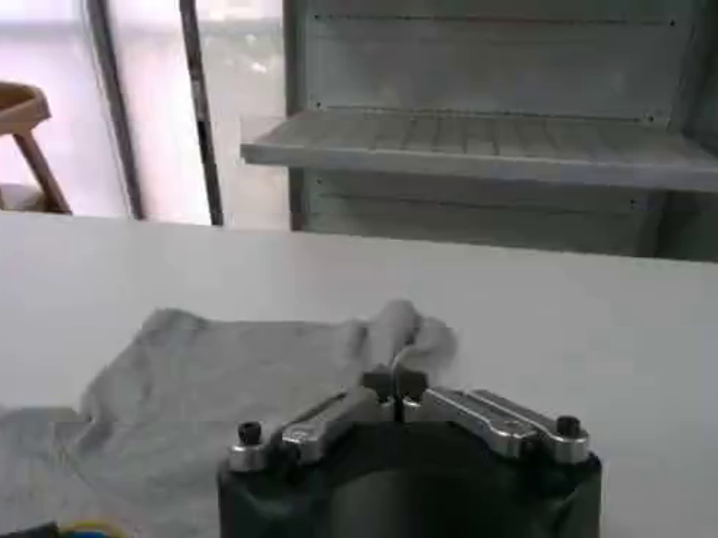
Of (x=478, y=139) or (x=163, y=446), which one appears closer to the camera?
(x=163, y=446)

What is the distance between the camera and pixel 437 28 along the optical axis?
110.3cm

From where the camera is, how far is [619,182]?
0.806 m

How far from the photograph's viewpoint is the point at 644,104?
3.541ft

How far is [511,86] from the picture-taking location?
3.687ft

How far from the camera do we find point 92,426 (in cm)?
20.0

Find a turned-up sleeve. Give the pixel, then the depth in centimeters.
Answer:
(223, 372), 23.3 centimeters

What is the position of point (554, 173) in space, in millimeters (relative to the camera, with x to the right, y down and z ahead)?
(338, -165, 823)

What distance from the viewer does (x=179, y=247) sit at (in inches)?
14.14

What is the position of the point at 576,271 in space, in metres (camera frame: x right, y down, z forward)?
(0.147, 0.002, 0.320)

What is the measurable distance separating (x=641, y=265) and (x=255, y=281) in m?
0.264

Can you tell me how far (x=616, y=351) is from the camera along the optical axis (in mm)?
239

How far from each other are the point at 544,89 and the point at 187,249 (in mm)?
1021

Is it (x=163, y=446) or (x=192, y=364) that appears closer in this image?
(x=163, y=446)

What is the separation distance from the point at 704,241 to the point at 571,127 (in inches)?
14.13

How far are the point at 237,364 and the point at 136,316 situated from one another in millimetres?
78

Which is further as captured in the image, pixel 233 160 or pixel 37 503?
pixel 233 160

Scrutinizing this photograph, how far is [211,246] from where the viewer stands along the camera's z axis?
35.9cm
